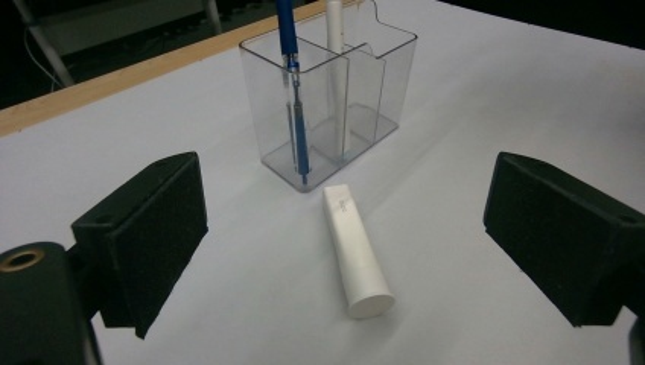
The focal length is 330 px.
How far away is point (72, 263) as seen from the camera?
59mm

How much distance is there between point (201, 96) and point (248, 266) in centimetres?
22.5

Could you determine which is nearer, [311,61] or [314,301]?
[314,301]

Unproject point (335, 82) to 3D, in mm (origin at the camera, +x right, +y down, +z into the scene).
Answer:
(8, -64, 211)

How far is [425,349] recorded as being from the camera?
17.9cm

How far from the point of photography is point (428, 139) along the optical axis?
305 mm

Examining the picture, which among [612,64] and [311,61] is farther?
[612,64]

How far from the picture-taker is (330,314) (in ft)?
0.63

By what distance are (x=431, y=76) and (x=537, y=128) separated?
128mm

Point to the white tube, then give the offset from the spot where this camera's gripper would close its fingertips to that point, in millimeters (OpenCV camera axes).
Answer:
[355, 254], offset (9, 40, 82)

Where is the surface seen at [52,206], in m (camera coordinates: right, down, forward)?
(-0.210, 0.018, 0.255)

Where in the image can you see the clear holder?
(335,98)

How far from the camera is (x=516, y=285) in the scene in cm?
20.3

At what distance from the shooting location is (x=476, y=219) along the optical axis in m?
0.24

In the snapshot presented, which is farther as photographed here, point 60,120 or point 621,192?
point 60,120

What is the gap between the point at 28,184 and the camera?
0.893 feet

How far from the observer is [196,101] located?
35.5 centimetres

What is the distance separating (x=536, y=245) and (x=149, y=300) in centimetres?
8.6

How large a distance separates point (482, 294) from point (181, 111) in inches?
12.43
